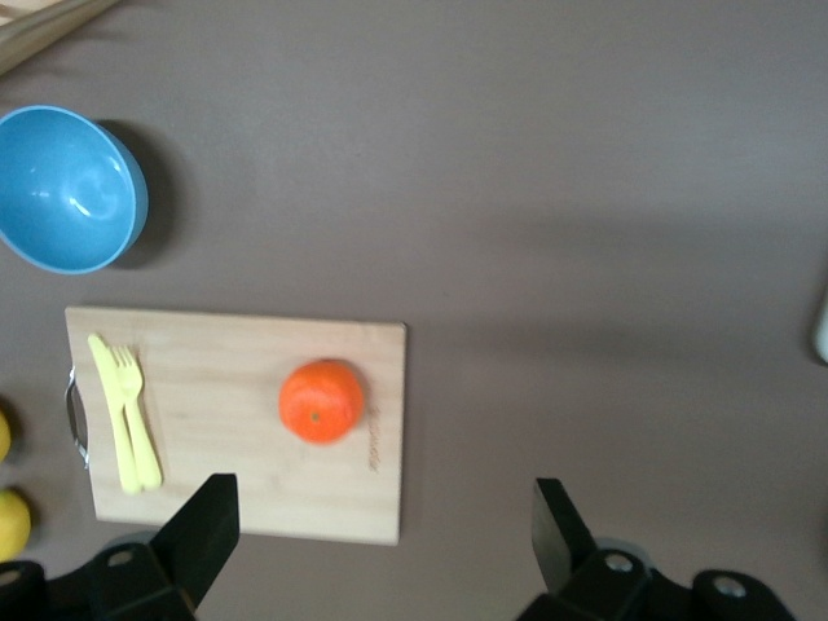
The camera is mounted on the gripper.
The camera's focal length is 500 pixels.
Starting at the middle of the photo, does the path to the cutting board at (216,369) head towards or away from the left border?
towards
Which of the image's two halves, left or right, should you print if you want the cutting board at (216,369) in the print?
left
